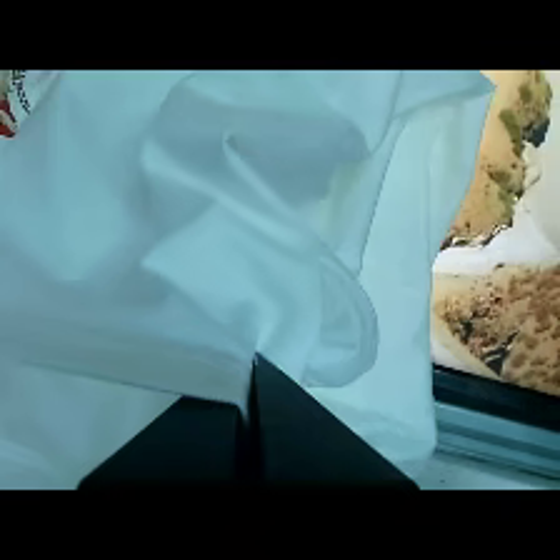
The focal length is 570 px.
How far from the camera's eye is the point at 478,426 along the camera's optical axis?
418 millimetres

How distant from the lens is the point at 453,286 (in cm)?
38.3

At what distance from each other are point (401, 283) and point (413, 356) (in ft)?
0.173

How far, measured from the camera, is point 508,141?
0.351 metres

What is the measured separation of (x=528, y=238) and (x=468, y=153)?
7.3cm

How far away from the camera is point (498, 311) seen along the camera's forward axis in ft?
1.273

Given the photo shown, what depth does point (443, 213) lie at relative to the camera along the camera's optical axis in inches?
14.03

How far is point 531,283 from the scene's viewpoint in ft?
1.246

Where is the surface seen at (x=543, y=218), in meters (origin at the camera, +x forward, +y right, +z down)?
(0.364, 0.190, -0.058)

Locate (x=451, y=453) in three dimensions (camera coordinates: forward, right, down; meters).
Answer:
(0.426, 0.154, 0.106)

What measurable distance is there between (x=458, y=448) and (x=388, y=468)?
1.014 ft

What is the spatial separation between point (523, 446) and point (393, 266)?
177mm

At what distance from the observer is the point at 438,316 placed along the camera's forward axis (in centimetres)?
39.1

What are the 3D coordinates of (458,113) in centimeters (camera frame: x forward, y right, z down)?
(33.4, 12.5, -11.5)

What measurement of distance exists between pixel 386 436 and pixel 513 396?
95mm

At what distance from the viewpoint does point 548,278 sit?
377 millimetres

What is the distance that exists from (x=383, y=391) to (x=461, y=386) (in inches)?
2.41

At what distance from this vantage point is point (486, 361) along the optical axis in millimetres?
401
